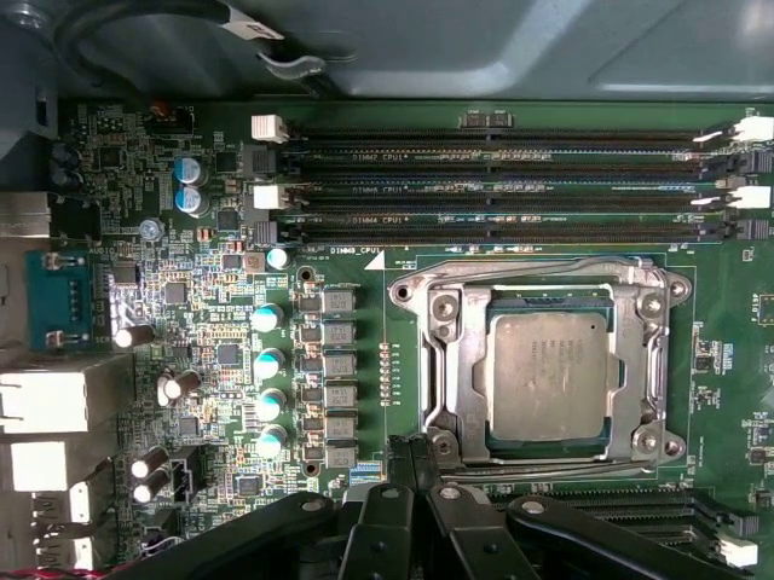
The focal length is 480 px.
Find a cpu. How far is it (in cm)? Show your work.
Location: (552, 375)
Edge pixels: (546, 312), (546, 440)
Span in pixels = 440 - 312 = 128 px
Physical span ≈ 4.3 cm
Depth = focal length · physical span / span in pixels = 480 · 4.3 / 128 = 16.1 cm
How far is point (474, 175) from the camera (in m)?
0.158
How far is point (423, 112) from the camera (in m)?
0.158
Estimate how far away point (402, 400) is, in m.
0.165
